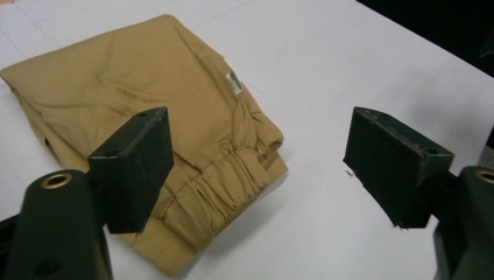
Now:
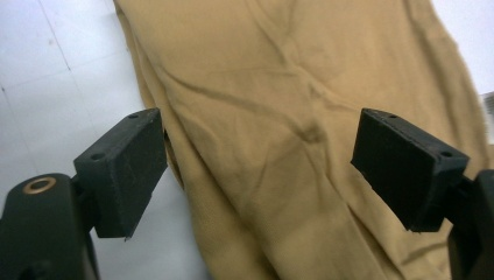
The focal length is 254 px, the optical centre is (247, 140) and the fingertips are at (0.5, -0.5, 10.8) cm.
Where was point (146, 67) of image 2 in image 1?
[29, 109]
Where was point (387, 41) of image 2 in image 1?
[180, 64]
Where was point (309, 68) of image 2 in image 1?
[123, 83]
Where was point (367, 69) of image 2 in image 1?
[170, 80]
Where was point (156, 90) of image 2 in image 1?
[36, 117]
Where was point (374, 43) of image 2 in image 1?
[173, 67]
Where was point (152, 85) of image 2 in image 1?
[34, 117]
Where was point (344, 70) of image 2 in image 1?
[152, 82]
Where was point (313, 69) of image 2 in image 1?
[128, 84]
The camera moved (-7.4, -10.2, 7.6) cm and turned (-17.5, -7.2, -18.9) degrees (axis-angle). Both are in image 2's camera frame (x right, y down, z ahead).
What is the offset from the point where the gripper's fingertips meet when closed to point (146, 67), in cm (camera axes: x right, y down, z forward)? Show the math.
Same point in image 1: (29, 109)
Lens distortion: small
Corrected for the turn = (29, 109) rotated by (17.5, 7.2, 18.9) degrees = (90, -36)
Shift in y = -36 - 67 = -103 px
Pixels from centre = -36 - 140 = -176 px
Depth = (focal length * move down - pixels from centre * move ahead) / shift = (254 * (-10.2) - (-176) * 7.6) / (-103) = (-2590.8 - (-1337.6)) / (-103) = -1253.2 / (-103) = 12.2 cm
Right of the camera = (x - centre x) * depth / focal length = (146 - 247) * 12.2 / 254 = -4.9 cm
Down from the camera = (y - centre y) * depth / focal length = (67 - 140) * 12.2 / 254 = -3.5 cm
From the fingertips = (right, down, depth) - fingertips = (-4.9, -3.5, 12.2) - (0.5, -0.5, 10.8) = (-5.4, -3.0, 1.4) cm
If I closed now, would that point be between the fingertips? no
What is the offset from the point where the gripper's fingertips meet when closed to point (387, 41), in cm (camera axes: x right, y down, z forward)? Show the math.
Same point in image 1: (180, 64)
Lens distortion: small
Corrected for the turn = (180, 64) rotated by (17.5, 7.2, 18.9) degrees = (251, -44)
Shift in x = 251 - 387 = -136 px
Pixels from centre = 251 - 247 = 4 px
Depth = (focal length * move right - pixels from centre * move ahead) / shift = (254 * (-7.4) - 4 * 7.6) / (-136) = (-1879.6 - 30.4) / (-136) = -1910 / (-136) = 14.0 cm
Right of the camera = (x - centre x) * depth / focal length = (387 - 247) * 14.0 / 254 = 7.7 cm
Down from the camera = (y - centre y) * depth / focal length = (41 - 140) * 14.0 / 254 = -5.5 cm
From the fingertips = (right, down, depth) - fingertips = (7.7, -5.5, 14.0) - (0.5, -0.5, 10.8) = (7.2, -5.0, 3.2) cm
If I closed now, would that point be between the fingertips? no
